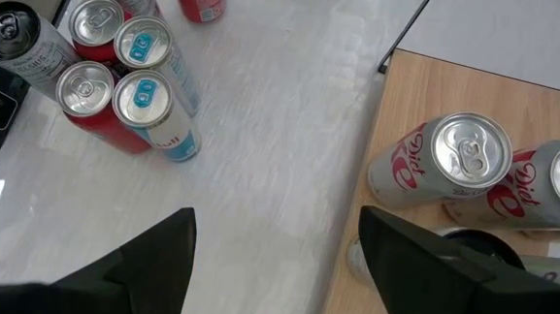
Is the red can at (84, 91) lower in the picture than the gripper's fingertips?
No
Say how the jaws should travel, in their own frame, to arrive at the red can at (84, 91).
Left: 15.7 cm, up: 2.6 cm, forward: 19.5 cm
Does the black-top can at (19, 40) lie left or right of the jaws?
Left
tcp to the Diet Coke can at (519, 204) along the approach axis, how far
11.2 cm
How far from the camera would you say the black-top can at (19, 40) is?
25.8 cm
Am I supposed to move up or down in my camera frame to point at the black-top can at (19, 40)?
Up
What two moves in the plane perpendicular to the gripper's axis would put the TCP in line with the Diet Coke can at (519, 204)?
Right: 19.2 cm, down: 4.7 cm
